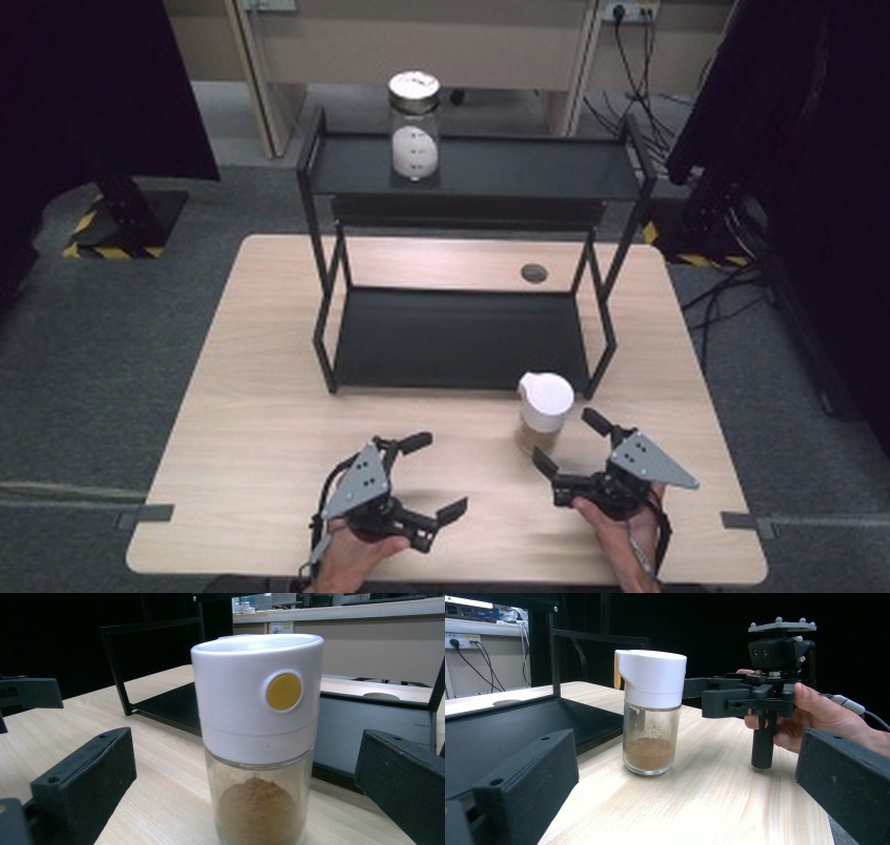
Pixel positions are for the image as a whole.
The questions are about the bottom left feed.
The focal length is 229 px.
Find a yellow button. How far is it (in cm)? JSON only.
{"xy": [283, 691], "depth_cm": 8.9}
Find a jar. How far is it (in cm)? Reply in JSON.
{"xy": [257, 739], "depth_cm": 9.8}
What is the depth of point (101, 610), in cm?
109.8
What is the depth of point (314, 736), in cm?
11.1
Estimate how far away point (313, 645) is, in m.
0.089
